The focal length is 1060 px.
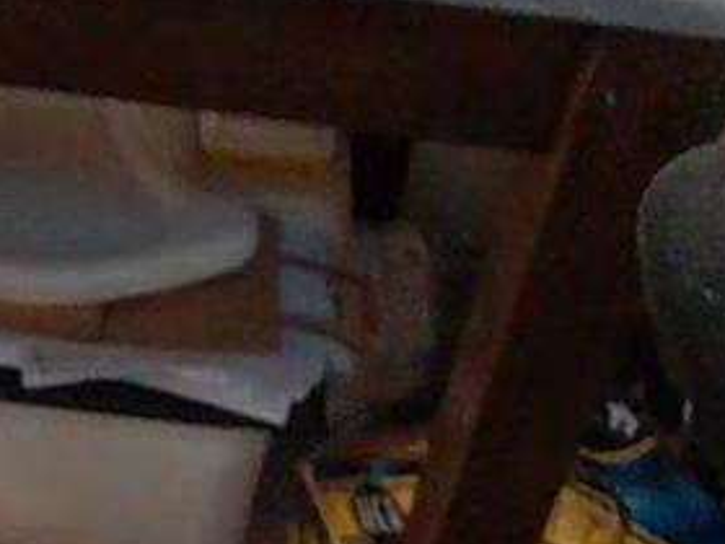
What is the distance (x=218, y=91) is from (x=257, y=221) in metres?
0.47

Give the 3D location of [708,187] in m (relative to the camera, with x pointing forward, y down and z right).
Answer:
(0.099, -0.008, 0.031)

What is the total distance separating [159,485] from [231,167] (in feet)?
0.94

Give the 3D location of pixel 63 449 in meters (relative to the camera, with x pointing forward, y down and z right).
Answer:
(0.869, 0.146, -0.247)

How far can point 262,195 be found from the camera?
940 millimetres

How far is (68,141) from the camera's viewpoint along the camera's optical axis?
3.004ft

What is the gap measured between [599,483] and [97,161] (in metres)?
0.49

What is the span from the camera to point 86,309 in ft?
2.70

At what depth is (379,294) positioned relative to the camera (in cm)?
94.0

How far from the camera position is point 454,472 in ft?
1.94

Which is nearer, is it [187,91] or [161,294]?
[187,91]

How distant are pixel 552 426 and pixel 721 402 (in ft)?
1.58

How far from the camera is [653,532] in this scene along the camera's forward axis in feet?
2.78

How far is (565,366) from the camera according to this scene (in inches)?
21.17

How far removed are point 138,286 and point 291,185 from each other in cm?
19.8

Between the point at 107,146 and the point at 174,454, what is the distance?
27.4 cm

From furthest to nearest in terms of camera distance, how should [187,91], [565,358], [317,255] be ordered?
1. [317,255]
2. [565,358]
3. [187,91]

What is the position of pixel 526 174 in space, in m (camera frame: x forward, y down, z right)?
(0.494, -0.045, 0.075)

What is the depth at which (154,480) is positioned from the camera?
0.91m

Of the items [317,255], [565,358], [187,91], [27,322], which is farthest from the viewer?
[317,255]

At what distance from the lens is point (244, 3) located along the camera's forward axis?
40.0 centimetres
